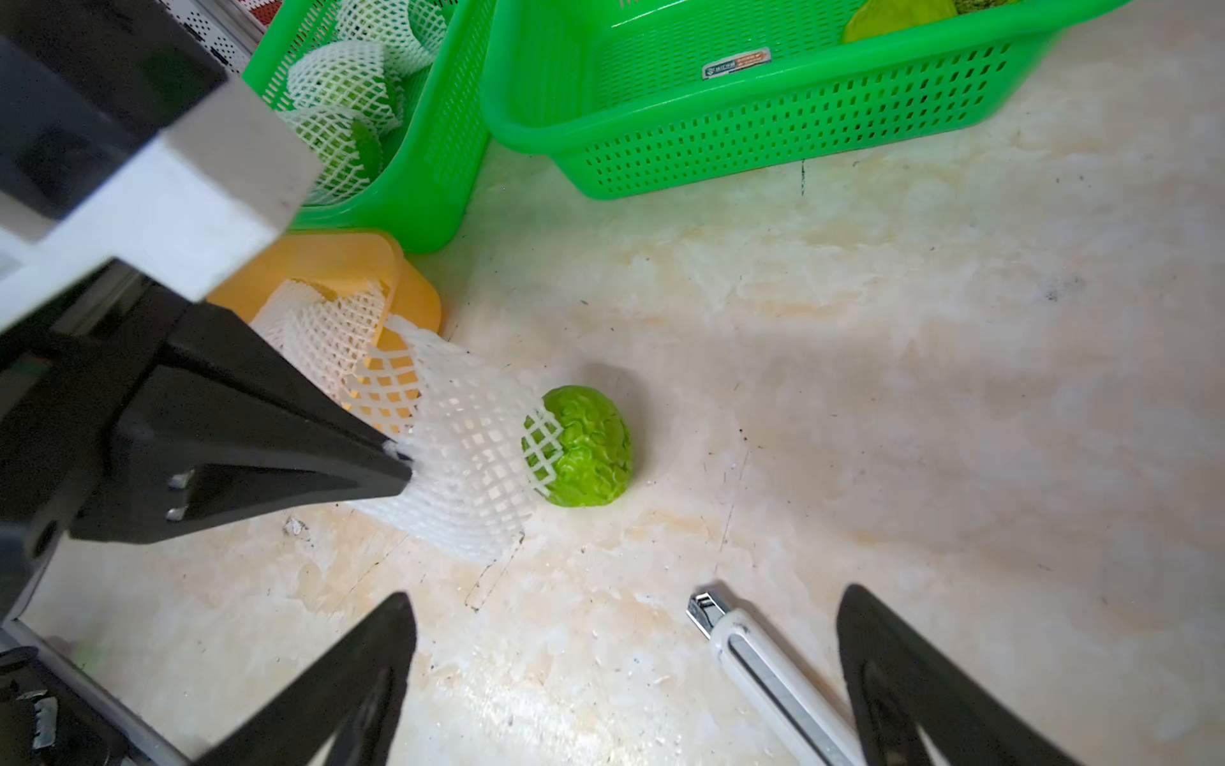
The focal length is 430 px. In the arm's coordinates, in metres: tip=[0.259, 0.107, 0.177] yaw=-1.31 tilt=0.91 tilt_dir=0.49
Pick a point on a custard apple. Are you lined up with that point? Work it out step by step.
Custard apple: at (591, 451)
Spot straight below the gripper: (701, 597)
Offset right in the picture: about -0.049 m
Offset up in the picture: about 0.068 m
Picture right, in the arm's axes = (cos(yaw), sin(yaw)) = (cos(-1.31), sin(-1.31)) = (0.258, -0.966)
Picture up, in the arm's axes = (-sin(yaw), cos(yaw)) = (0.966, 0.258)
Move = offset right * picture right + offset up * picture up = -0.049 * (0.258, -0.966) + 0.068 * (0.966, 0.258) = (0.053, 0.065) m
New position = tip + move = (0.259, 0.107) + (0.053, 0.065) = (0.312, 0.172) m
Length of the move = sqrt(0.053^2 + 0.065^2) = 0.084 m
Lined up (within 0.02 m)? 0.084 >= 0.02, so no
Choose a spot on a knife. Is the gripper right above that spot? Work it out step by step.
Knife: at (764, 655)
Spot straight below the gripper: (701, 597)
Offset right in the picture: about 0.030 m
Offset up in the picture: about -0.024 m
Picture right, in the arm's axes = (cos(yaw), sin(yaw)) = (cos(-1.31), sin(-1.31)) = (0.258, -0.966)
Picture up, in the arm's axes = (-sin(yaw), cos(yaw)) = (0.966, 0.258)
Move = offset right * picture right + offset up * picture up = 0.030 * (0.258, -0.966) + (-0.024) * (0.966, 0.258) = (-0.015, -0.035) m
New position = tip + move = (0.259, 0.107) + (-0.015, -0.035) = (0.244, 0.072) m
Length of the move = sqrt((-0.015)^2 + (-0.035)^2) = 0.038 m
Lined up (within 0.02 m)? 0.038 >= 0.02, so no
